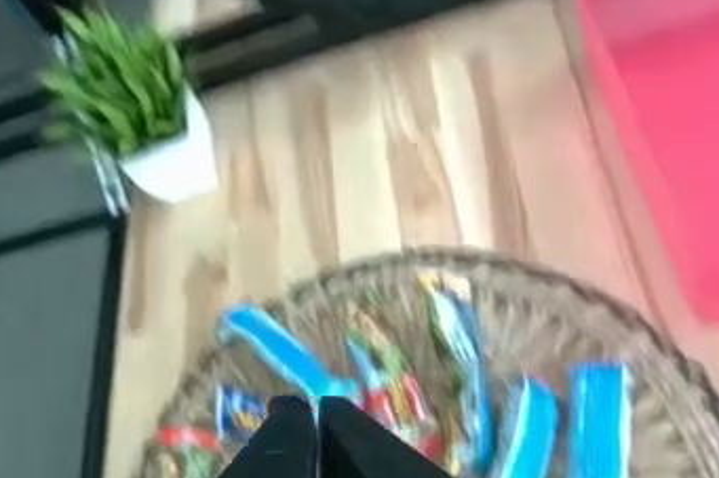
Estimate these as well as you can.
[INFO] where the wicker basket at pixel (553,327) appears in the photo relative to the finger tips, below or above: above
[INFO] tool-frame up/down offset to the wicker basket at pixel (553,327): 9 cm down
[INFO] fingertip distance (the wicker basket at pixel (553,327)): 34 cm
